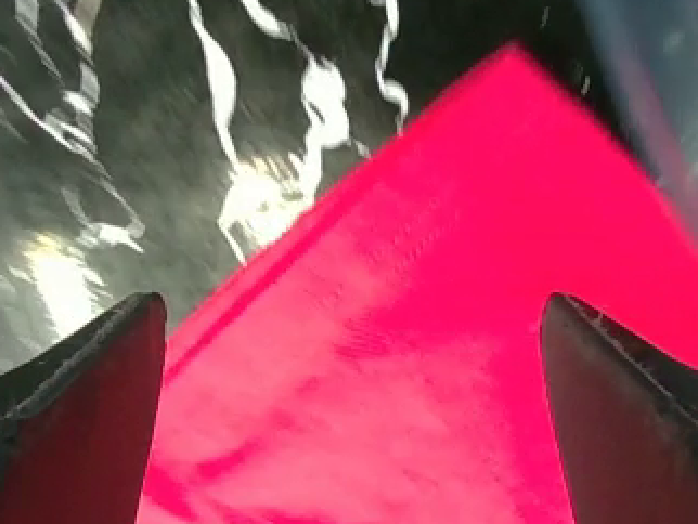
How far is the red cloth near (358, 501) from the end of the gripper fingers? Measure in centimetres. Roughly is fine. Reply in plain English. Distance from the claw tips to the red cloth near (358, 501) is estimated at 13 cm.
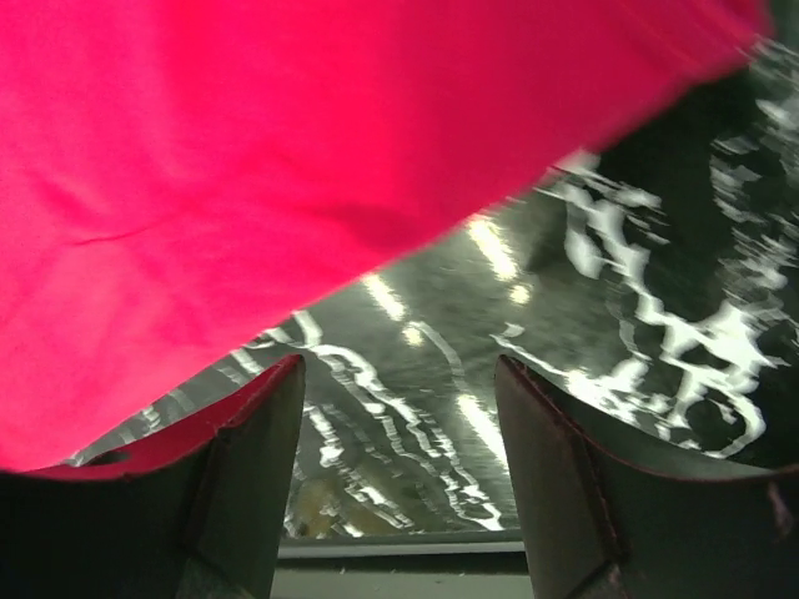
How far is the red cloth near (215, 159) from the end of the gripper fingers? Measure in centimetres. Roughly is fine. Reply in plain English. Distance from the claw tips to the red cloth near (215, 159) is estimated at 10 cm.
